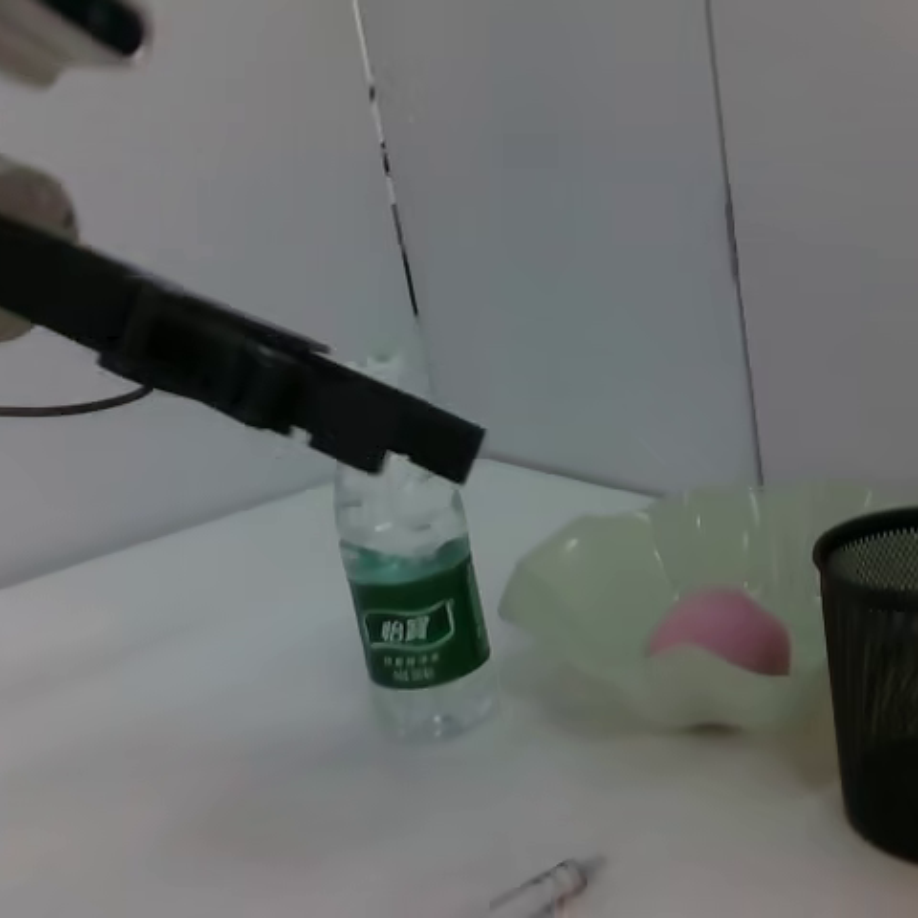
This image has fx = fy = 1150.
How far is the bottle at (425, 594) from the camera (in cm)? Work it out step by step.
Real size ≈ 5.7 cm
Endpoints: (355, 608), (477, 585)
Size in pixels = √((477 - 355)² + (608 - 585)²) = 124 px
Depth = focal length × real size / size in pixels = 1150 × 5.7 / 124 = 52.9 cm
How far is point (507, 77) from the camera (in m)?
0.812
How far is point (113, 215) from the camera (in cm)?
88.5
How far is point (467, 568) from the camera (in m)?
0.531
